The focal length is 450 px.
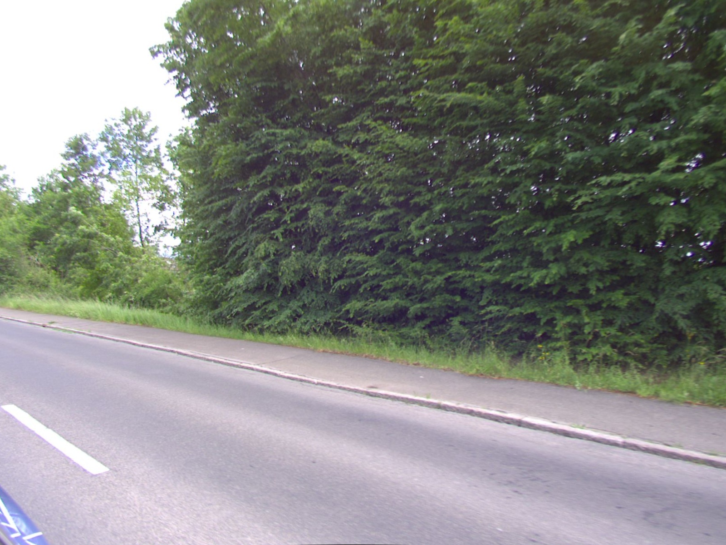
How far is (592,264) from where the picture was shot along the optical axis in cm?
829

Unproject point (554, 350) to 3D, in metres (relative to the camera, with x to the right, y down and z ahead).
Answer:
(3.46, 1.38, 8.28)

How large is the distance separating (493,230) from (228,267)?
8263 mm

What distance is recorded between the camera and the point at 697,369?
7.50 metres

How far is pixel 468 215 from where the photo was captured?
970 cm

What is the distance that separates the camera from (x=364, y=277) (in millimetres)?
11236

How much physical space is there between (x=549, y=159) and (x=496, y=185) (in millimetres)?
1508

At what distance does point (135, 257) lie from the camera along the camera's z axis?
2399cm

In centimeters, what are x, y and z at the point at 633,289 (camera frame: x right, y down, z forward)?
(480, 30, 814)

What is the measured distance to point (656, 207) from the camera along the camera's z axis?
24.3ft

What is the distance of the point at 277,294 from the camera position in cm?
1295

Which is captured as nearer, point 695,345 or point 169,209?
point 695,345

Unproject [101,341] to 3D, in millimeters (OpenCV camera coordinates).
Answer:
(-7284, 1861, 12485)

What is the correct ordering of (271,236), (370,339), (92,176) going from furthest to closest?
(92,176) → (271,236) → (370,339)

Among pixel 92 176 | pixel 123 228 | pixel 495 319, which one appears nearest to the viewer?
pixel 495 319

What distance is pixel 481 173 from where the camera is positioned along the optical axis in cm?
936

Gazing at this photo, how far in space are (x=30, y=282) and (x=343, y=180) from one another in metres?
28.7

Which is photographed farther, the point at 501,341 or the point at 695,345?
the point at 501,341

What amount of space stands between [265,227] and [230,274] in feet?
5.93

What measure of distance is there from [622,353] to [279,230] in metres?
8.70

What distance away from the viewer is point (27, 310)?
2456 cm

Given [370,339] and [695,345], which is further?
[370,339]

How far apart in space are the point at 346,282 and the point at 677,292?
813 centimetres
